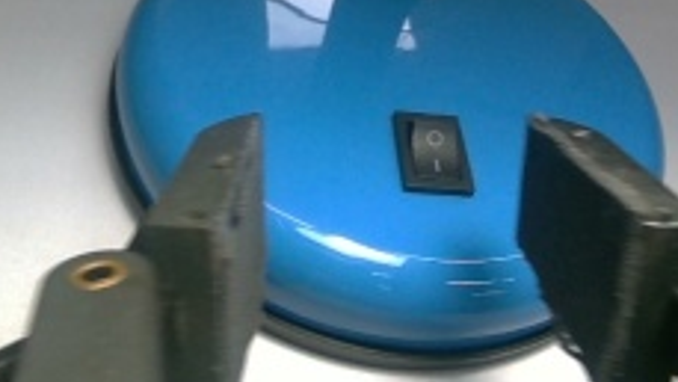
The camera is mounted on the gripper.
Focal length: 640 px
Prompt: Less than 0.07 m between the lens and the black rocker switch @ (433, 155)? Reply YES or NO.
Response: NO

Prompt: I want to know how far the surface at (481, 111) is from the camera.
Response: ~0.150 m

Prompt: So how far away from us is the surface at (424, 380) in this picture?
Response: ~0.136 m

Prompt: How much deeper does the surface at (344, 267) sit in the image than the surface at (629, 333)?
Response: ~0.051 m

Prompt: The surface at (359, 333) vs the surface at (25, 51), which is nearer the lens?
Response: the surface at (359, 333)

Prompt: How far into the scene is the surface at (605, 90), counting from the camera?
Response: ~0.165 m

